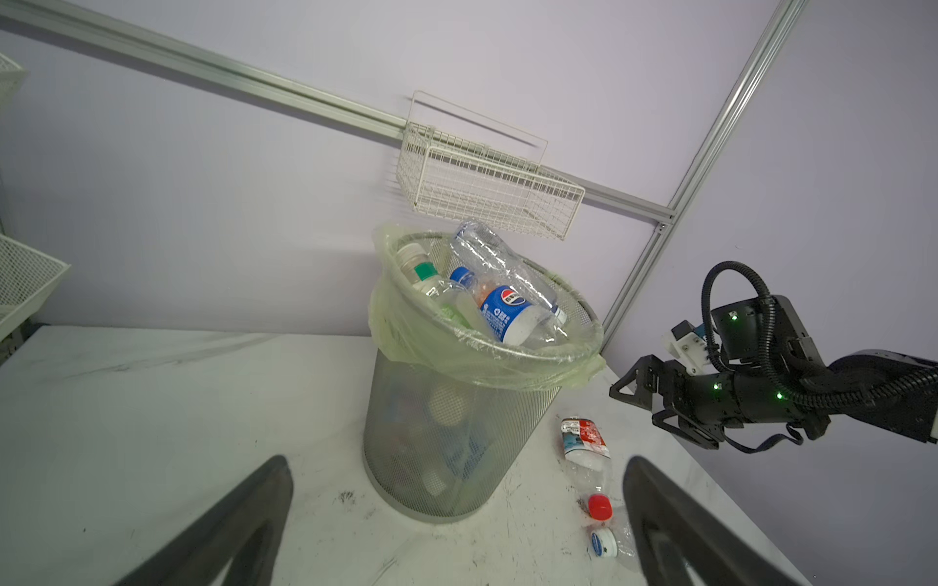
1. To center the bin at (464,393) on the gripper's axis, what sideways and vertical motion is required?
0.3 centimeters to the right, 14.2 centimeters down
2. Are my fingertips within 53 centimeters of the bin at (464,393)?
yes
